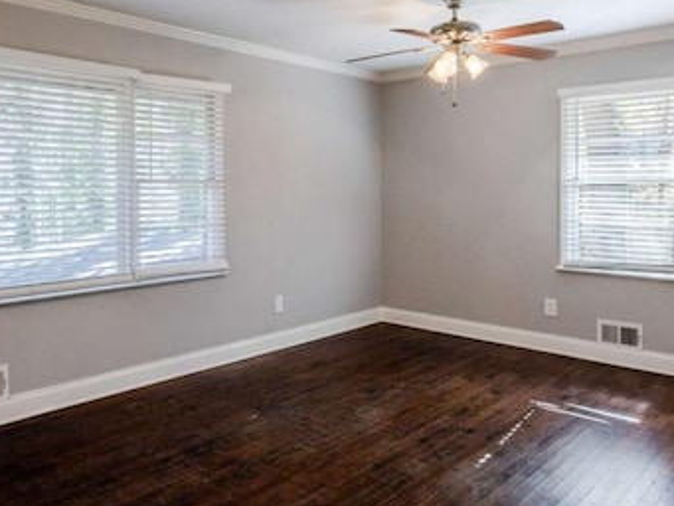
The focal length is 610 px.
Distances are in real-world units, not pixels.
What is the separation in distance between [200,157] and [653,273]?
351 cm

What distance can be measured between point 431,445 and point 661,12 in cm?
320

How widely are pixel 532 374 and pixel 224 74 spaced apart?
3.24 m

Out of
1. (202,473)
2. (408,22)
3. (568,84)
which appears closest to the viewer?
(202,473)

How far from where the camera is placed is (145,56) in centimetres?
407

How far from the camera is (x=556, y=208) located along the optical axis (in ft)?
17.4

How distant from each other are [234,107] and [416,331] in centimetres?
276

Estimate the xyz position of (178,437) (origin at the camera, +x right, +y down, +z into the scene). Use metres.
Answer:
(-0.89, 1.03, 3.42)

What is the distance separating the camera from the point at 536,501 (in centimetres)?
295

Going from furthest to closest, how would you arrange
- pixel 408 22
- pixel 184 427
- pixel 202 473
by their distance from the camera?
1. pixel 408 22
2. pixel 184 427
3. pixel 202 473

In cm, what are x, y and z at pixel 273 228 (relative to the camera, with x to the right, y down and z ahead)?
(-55, -22, 516)

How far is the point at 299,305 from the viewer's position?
5.47 metres

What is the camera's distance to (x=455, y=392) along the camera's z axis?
4358mm

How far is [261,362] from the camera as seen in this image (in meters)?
4.88

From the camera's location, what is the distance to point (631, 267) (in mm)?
5069

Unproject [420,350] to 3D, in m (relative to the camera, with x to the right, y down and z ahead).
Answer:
(0.67, 0.81, 5.35)

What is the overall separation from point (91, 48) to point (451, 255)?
365 centimetres

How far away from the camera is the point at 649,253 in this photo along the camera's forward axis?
4.97 meters

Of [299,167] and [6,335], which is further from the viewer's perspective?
[299,167]

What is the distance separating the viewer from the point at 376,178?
20.5ft

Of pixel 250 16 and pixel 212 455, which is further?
pixel 250 16

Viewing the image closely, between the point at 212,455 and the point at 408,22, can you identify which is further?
the point at 408,22

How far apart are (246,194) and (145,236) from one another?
100cm
